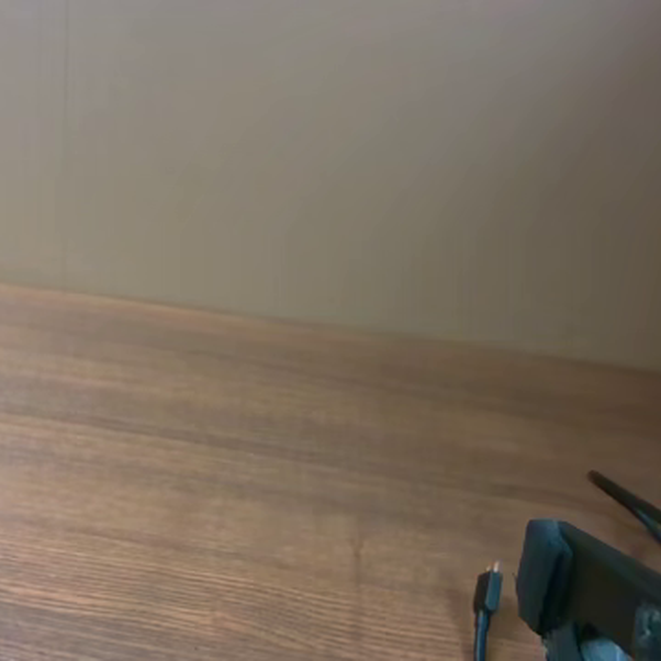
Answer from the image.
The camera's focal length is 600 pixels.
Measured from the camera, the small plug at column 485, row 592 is 312 millimetres away.
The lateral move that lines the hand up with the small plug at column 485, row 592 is 124 millimetres right.
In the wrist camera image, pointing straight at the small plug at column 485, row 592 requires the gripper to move down.
